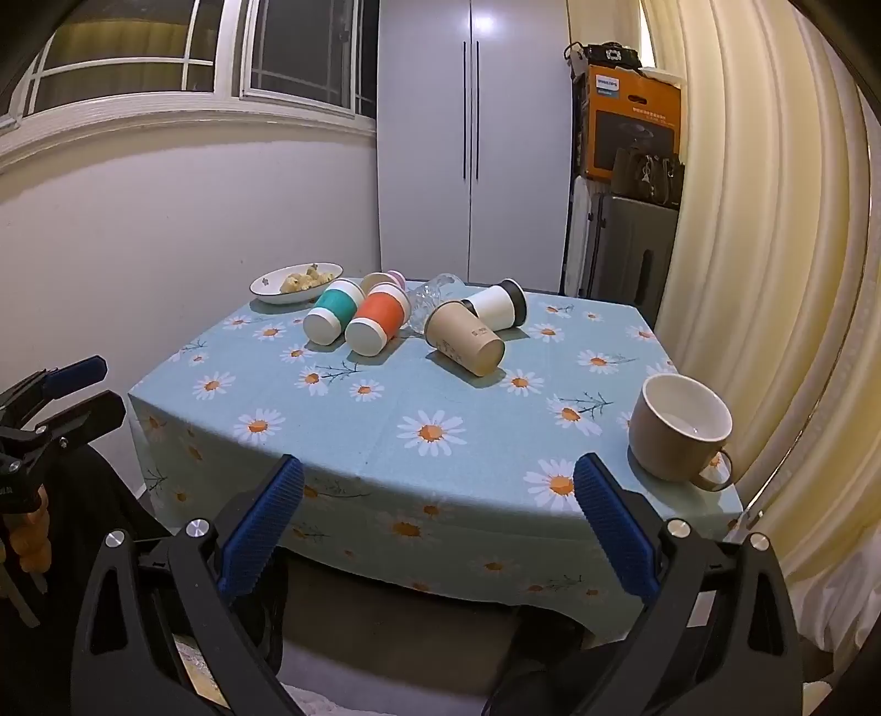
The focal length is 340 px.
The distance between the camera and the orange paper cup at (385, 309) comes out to 17.4 inches.
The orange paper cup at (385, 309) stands 2.8 inches high.
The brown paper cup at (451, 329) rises 2.4 inches from the work surface.
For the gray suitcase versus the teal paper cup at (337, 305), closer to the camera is the teal paper cup.
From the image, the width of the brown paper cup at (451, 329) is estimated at 2.2 inches.
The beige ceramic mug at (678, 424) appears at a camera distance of 11.2 inches.
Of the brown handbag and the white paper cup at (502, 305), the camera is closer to the white paper cup.
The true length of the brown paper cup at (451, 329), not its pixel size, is 4.1 inches.
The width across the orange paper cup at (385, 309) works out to 2.3 inches.
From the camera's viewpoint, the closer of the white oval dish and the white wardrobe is the white oval dish.
